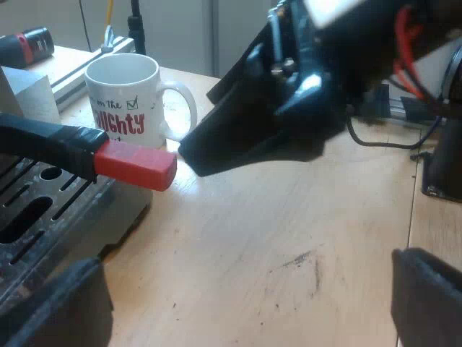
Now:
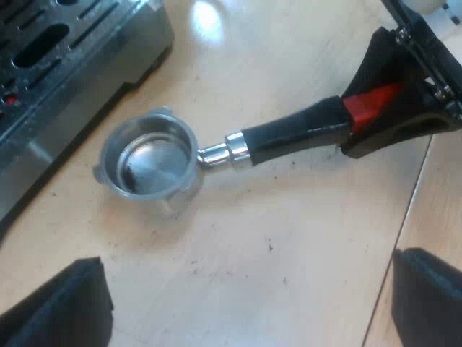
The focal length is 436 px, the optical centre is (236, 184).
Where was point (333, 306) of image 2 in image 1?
out of view
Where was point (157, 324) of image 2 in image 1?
out of view
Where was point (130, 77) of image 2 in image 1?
[112, 238]
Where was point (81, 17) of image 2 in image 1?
[63, 189]
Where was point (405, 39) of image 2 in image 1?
moved
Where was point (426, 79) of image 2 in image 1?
moved
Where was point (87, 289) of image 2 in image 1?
on the gripper
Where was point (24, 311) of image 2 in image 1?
on the gripper
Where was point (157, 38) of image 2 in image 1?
[136, 199]
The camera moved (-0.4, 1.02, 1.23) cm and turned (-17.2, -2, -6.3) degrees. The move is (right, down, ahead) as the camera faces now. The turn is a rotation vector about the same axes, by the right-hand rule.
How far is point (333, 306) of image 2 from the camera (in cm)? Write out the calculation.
In image 1: out of view, so can't triangulate
Depth ≈ 29.6 cm
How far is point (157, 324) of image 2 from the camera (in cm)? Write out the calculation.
In image 1: out of view, so can't triangulate
Depth ≈ 28.2 cm
